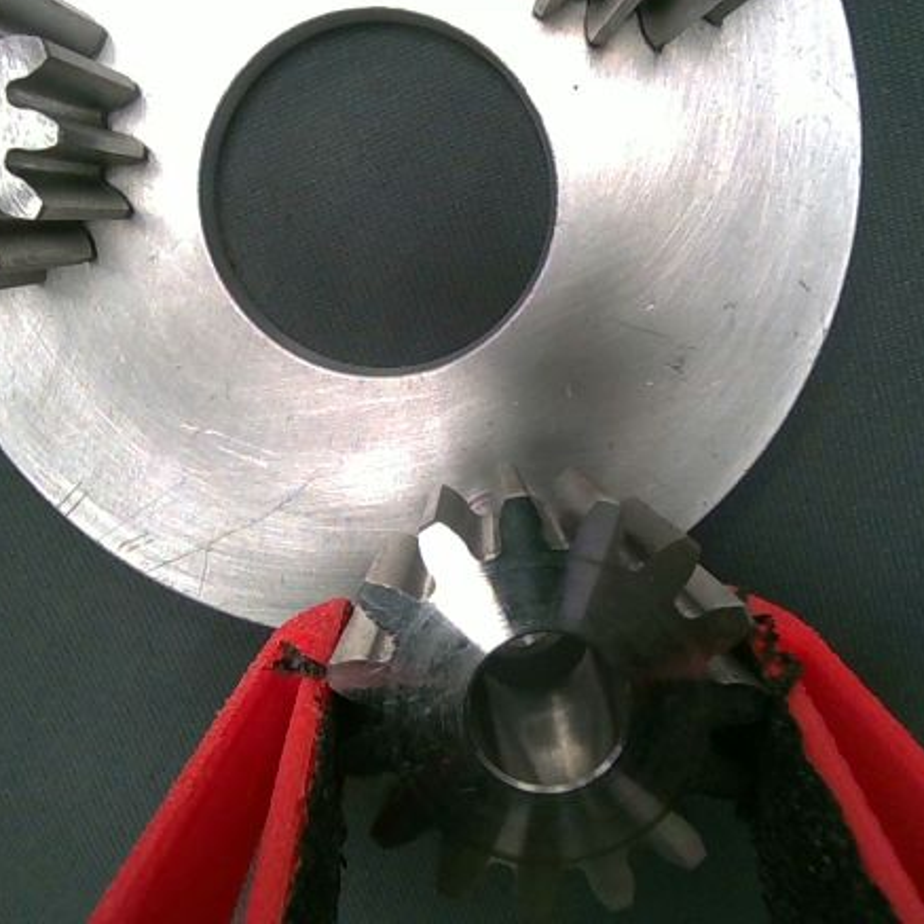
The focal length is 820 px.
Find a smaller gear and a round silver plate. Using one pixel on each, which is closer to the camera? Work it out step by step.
Smaller gear: pixel (466, 658), depth ~ 7.5 cm
Round silver plate: pixel (246, 470), depth ~ 12.5 cm
Depths: 7.5 < 12.5
Answer: smaller gear
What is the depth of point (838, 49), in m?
0.113
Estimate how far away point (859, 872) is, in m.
0.061
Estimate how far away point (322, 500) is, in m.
0.126
